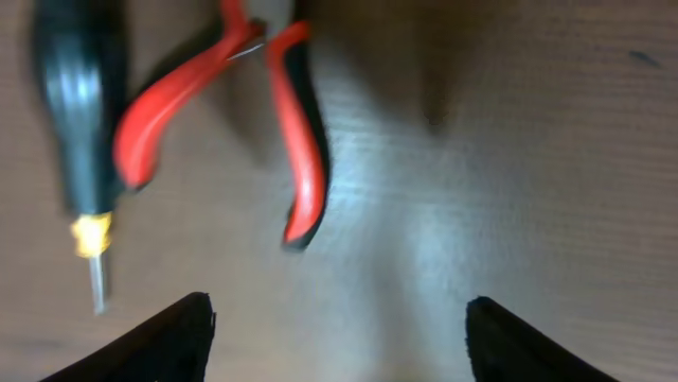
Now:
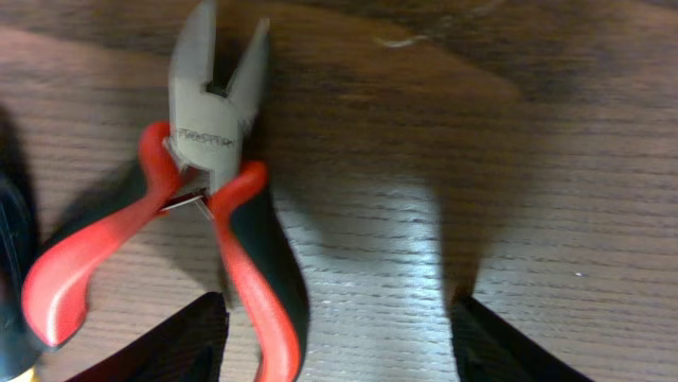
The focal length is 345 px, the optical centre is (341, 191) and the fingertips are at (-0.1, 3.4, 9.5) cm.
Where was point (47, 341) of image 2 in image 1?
[127, 182]
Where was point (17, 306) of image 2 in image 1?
[109, 153]
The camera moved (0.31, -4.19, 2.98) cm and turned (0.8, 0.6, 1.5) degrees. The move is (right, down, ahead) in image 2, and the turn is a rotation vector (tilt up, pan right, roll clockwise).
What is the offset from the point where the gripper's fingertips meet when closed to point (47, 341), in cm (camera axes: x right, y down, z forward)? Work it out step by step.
Same point in image 1: (127, 182)
Lens distortion: small
With the camera's turn undone = (127, 182) rotated by (-0.8, -0.6, -1.5) degrees = (122, 192)
Shift in y = 192 - 341 = -149 px
Pixels from centre = 192 - 191 = 1 px
Depth = (focal length × move down - pixels from centre × move ahead) / shift = (345 × (-4.19) - 1 × 2.98) / (-149) = (-1445.55 - 2.98) / (-149) = -1448.53 / (-149) = 9.7 cm
Right of the camera = (x - centre x) × depth / focal length = (47 - 341) × 9.7 / 345 = -8.3 cm
Down from the camera = (y - centre y) × depth / focal length = (341 - 191) × 9.7 / 345 = 4.2 cm
From the fingertips = (right, down, depth) - fingertips = (-8.3, 4.2, 9.7) - (-0.1, 3.4, 9.5) = (-8.2, 0.8, 0.2) cm
Would the fingertips close on that exact spot? no
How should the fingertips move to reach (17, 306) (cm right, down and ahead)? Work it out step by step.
Same point in image 1: (109, 153)
Lens distortion: small
With the camera's turn undone = (109, 153) rotated by (-0.8, -0.6, -1.5) degrees = (103, 164)
Shift in y = 164 - 306 = -142 px
Pixels from centre = 164 - 191 = -27 px
Depth = (focal length × move down - pixels from centre × move ahead) / shift = (345 × (-4.19) - (-27) × 2.98) / (-142) = (-1445.55 - (-80.46)) / (-142) = -1365.09 / (-142) = 9.6 cm
Right of the camera = (x - centre x) × depth / focal length = (17 - 341) × 9.6 / 345 = -9.0 cm
Down from the camera = (y - centre y) × depth / focal length = (306 - 191) × 9.6 / 345 = 3.2 cm
From the fingertips = (right, down, depth) - fingertips = (-9.0, 3.2, 9.6) - (-0.1, 3.4, 9.5) = (-8.9, -0.2, 0.1) cm
Would the fingertips close on that exact spot? no
